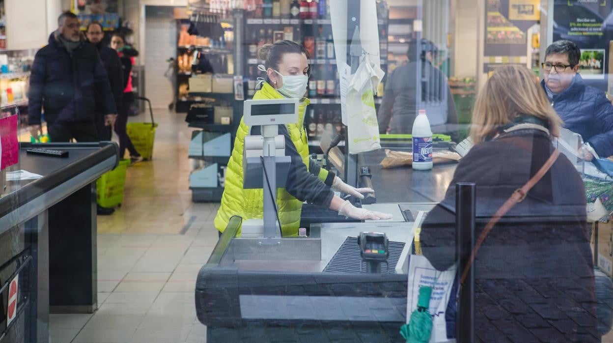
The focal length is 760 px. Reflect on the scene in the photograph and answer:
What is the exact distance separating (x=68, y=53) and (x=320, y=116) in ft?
8.48

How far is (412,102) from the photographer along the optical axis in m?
4.65

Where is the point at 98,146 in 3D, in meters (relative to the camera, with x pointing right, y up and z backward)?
(-1.17, 0.14, -4.25)

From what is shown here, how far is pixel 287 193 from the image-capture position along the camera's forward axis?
2748 mm

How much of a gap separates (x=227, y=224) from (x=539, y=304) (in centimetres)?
122

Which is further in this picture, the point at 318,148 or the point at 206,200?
the point at 206,200

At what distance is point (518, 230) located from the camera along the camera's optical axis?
2299mm

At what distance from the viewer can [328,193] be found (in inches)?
113

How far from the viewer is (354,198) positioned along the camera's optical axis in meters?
3.09

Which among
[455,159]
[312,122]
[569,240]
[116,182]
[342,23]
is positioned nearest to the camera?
[569,240]

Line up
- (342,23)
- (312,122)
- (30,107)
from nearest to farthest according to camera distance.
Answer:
(342,23)
(312,122)
(30,107)

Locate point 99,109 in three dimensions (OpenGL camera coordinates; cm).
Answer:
(-172, 52, -629)

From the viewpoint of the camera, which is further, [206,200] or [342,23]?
[206,200]

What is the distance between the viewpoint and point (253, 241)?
251cm

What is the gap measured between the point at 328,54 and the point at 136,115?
5.82 m

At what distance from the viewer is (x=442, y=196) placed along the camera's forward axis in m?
2.44

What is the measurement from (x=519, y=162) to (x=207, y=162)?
461 centimetres

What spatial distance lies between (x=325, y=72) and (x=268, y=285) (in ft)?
5.25

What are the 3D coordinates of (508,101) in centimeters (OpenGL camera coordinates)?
(61, 21, -227)

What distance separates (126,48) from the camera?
811 cm

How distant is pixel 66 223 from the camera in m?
4.18

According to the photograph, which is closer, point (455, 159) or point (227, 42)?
point (455, 159)

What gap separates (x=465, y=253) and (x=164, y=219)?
4386mm
